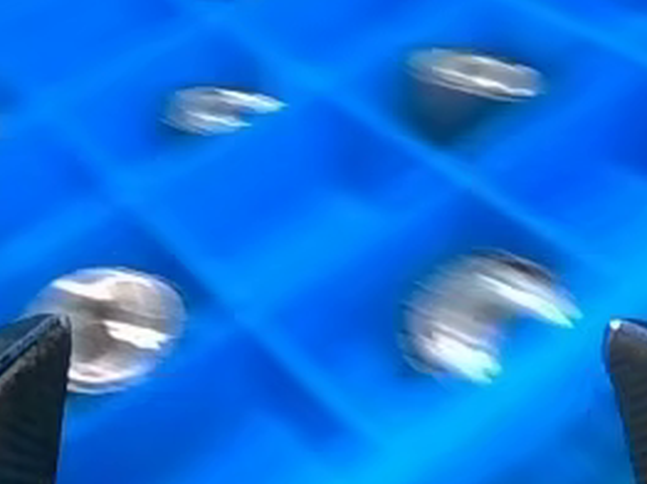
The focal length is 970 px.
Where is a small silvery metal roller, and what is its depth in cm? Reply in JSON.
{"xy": [463, 309], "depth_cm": 17.7}
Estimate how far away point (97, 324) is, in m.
0.188
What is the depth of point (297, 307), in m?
0.179
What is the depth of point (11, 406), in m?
0.081
